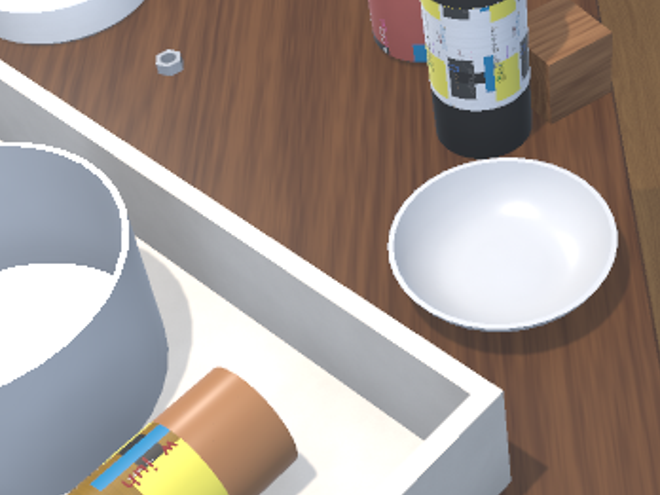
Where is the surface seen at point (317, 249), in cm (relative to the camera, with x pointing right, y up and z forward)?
(-0.7, -0.1, 77.0)

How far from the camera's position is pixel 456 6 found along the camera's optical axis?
71.6cm

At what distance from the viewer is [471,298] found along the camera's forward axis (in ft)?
2.37

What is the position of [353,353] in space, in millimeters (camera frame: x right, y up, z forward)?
(12, -52, 665)

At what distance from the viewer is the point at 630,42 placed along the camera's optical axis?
2.08 metres

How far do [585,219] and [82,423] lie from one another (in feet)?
0.94

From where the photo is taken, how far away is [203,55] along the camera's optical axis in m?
0.90

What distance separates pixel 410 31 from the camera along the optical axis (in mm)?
841

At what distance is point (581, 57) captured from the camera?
787 millimetres

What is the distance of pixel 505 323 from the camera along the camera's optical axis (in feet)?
2.30

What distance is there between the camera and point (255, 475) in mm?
628

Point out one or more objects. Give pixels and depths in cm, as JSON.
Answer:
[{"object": "bowl", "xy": [503, 243], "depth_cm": 74.6}, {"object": "block", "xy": [568, 59], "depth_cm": 78.1}]
